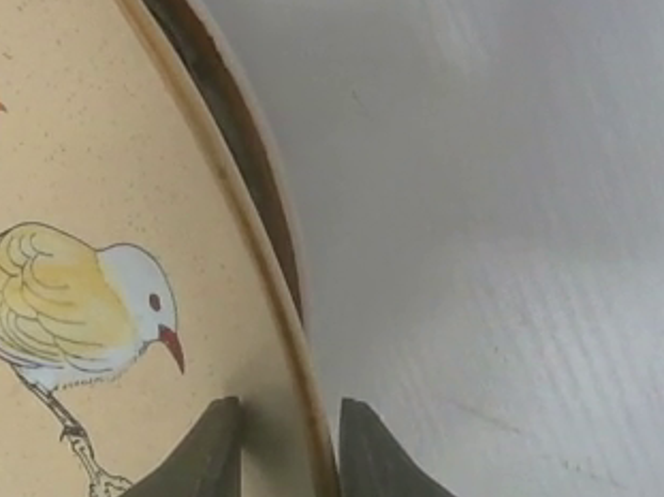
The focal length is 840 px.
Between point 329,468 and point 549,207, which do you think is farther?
point 549,207

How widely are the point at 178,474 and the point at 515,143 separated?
0.108 m

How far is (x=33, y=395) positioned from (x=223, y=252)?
2.61 inches

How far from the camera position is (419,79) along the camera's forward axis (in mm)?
181

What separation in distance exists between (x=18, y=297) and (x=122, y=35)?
6.2 centimetres

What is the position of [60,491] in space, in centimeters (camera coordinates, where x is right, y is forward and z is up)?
(-6.0, 17.8, -5.4)

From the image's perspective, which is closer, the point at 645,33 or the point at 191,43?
the point at 191,43

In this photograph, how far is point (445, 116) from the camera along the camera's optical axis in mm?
182

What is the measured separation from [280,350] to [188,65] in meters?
0.052

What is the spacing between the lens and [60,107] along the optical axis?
5.96 inches

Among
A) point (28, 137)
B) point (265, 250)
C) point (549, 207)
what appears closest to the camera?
point (265, 250)

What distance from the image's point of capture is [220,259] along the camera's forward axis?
139 mm

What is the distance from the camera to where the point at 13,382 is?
17.7cm

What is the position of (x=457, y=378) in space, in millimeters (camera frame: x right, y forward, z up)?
(30, 201, -32)

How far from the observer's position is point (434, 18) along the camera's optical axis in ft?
0.580

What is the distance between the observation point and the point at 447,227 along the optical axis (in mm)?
190

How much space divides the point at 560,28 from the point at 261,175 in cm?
6.9

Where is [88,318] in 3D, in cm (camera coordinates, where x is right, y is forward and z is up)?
(-4.8, 16.1, -1.4)

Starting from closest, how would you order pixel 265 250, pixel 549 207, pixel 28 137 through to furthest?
pixel 265 250 < pixel 28 137 < pixel 549 207

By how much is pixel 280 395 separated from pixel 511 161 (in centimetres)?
7.7

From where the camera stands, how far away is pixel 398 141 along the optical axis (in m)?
0.187

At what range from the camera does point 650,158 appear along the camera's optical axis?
6.78 inches
